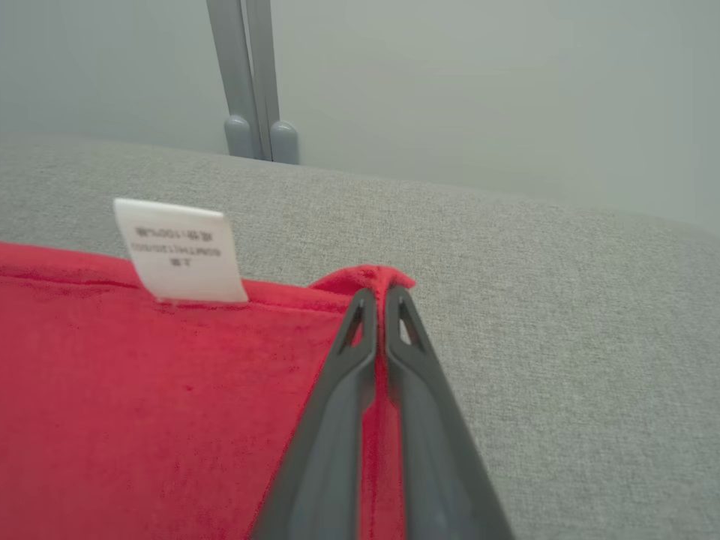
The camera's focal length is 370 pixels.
The spot at pixel (554, 427) and the spot at pixel (57, 222): which one is nearer to the camera?
=> spot at pixel (554, 427)
The spot at pixel (77, 213) and the spot at pixel (241, 40): which one is nearer to the camera?
=> spot at pixel (77, 213)
The spot at pixel (651, 231) and the spot at pixel (106, 111): which one is nearer to the camera?
=> spot at pixel (651, 231)
i need the depth for the spot at pixel (614, 364)
Report lengths in m. Number only.
=> 0.191
Measure how far the spot at pixel (77, 213) and the spot at pixel (614, 364) are from each other. Report lengths in m. Number only.
=> 0.311
